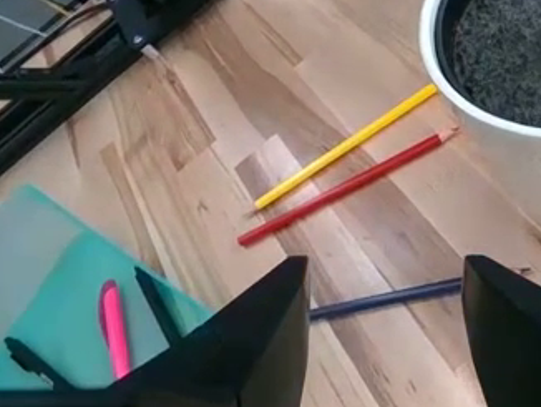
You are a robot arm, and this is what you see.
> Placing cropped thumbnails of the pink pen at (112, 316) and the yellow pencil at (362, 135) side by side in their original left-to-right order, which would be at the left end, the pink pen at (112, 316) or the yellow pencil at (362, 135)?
the pink pen
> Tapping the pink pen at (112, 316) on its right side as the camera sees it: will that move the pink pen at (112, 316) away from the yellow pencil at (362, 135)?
yes
